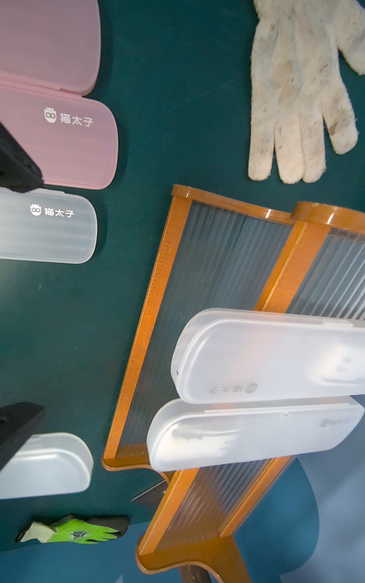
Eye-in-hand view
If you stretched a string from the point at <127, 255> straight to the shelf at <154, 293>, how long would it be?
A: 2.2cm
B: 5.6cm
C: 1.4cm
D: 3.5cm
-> B
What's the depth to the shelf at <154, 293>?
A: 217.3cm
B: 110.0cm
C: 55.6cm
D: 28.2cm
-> D
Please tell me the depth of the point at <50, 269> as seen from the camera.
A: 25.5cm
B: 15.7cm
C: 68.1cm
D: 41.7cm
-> A
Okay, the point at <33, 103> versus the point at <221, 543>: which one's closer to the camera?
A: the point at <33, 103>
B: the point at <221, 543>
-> A
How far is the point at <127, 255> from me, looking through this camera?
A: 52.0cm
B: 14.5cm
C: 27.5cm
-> C
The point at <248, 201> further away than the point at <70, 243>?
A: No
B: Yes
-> B
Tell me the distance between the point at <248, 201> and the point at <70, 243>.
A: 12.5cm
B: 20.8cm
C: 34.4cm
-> B
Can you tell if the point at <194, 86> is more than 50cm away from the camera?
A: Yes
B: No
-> B
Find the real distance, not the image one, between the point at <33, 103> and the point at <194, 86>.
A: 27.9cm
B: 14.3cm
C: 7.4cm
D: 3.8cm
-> B
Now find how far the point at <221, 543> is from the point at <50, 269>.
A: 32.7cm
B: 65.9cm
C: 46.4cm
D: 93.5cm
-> C
